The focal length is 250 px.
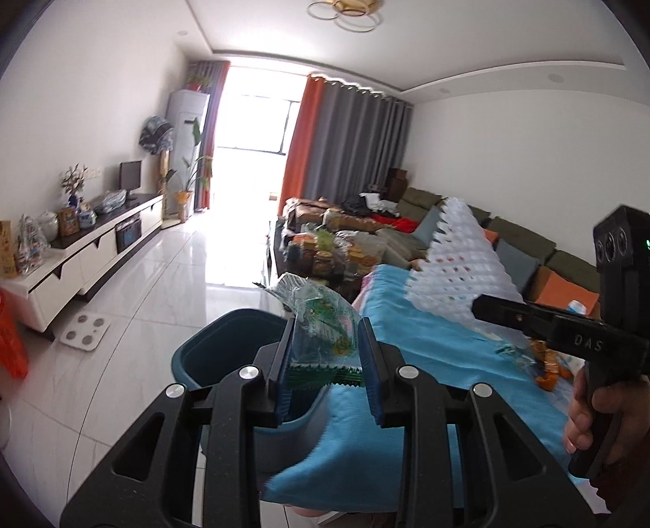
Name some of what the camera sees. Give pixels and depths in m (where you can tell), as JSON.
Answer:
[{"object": "bathroom scale", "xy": [85, 327]}, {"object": "white TV cabinet", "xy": [81, 260]}, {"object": "teal bin", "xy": [215, 353], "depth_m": 0.334}, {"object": "clear green-printed plastic wrapper", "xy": [320, 325]}, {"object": "glossy tile floor", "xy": [134, 293], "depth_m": 1.348}, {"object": "cluttered coffee table", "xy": [325, 252], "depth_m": 1.244}]

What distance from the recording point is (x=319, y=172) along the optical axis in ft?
12.13

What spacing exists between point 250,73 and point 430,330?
419.4 centimetres

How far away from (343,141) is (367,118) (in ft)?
1.97

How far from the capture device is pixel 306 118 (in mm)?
3320

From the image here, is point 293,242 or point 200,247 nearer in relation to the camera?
point 293,242

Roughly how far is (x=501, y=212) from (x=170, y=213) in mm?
3930

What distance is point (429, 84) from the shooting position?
2.54 metres

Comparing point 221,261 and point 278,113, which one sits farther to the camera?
point 278,113

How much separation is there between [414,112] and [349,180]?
1734 mm

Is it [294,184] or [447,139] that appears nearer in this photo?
[447,139]

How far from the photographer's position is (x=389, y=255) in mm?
2278

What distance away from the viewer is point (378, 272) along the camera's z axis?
0.54 m

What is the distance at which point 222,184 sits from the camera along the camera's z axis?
361.2cm

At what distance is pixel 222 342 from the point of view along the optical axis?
13.77 inches

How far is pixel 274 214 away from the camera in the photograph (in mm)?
3856

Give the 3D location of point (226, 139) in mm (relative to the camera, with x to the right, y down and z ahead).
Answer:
(-1578, -1921, 3322)

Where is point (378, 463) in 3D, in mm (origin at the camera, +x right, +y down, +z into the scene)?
(41, 163, 151)
